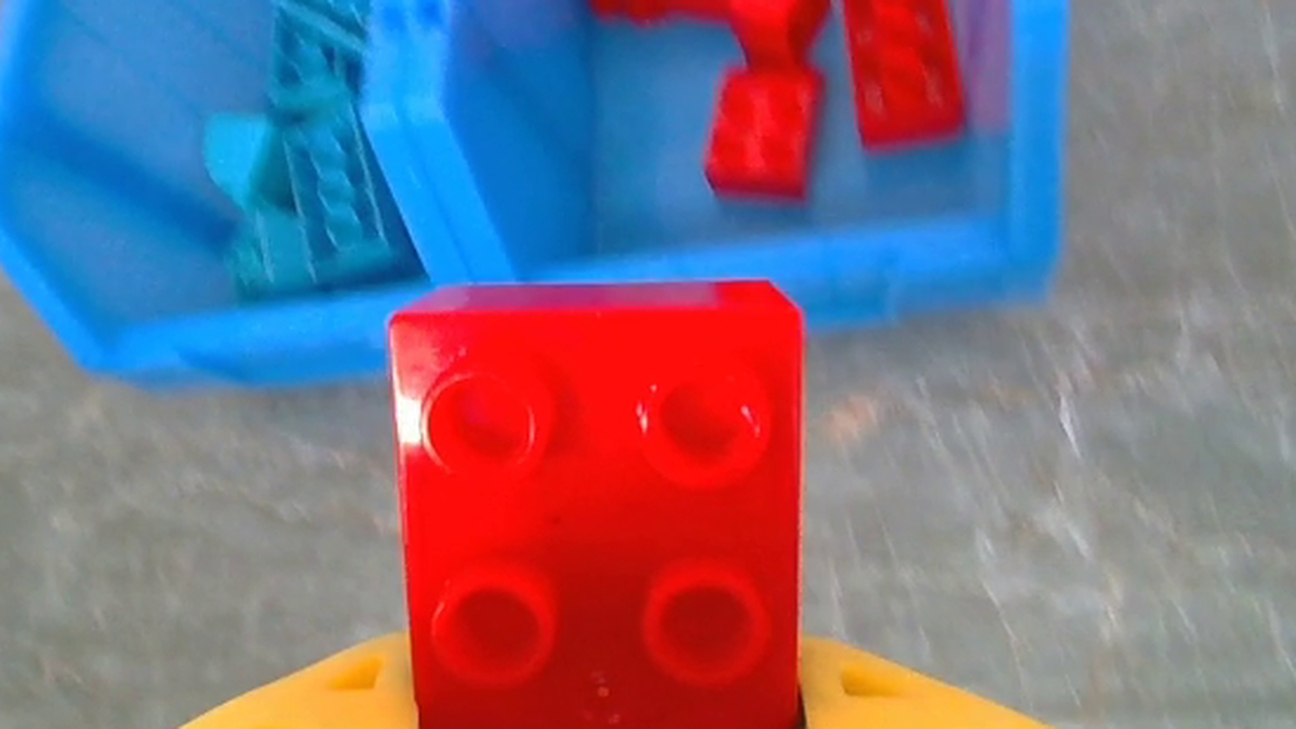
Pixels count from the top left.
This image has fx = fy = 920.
With one ping from a sonar on the camera, would it pick up the echo off the glossy red brick near (767, 106) after the one off the red lego near (600, 436)?

yes

First claim: the glossy red brick near (767, 106) is not nearer the camera than the red lego near (600, 436). Second claim: the red lego near (600, 436) is not nearer the camera than the glossy red brick near (767, 106). Which is mistaken, the first claim or the second claim?

the second claim

